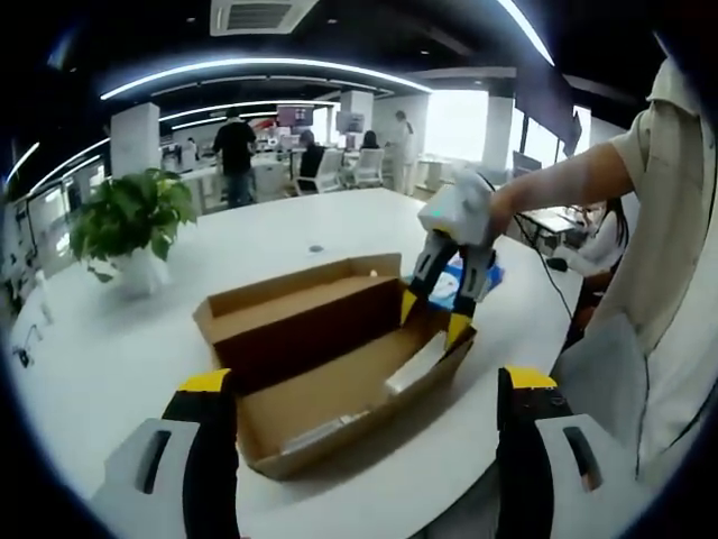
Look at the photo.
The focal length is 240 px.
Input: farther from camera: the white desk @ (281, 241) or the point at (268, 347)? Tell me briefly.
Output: The white desk @ (281, 241) is the farther one.
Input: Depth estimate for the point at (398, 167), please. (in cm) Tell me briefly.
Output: The camera is 362.1 centimeters from the point at (398, 167).
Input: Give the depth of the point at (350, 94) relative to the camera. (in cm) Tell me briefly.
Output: I'd say 503.7 centimeters.
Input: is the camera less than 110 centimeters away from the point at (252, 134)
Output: No.
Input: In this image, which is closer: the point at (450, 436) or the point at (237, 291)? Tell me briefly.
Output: The point at (450, 436) is nearer the lens.
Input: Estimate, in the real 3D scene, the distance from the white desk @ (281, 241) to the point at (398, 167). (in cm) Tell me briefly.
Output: Approximately 343.0 centimeters.
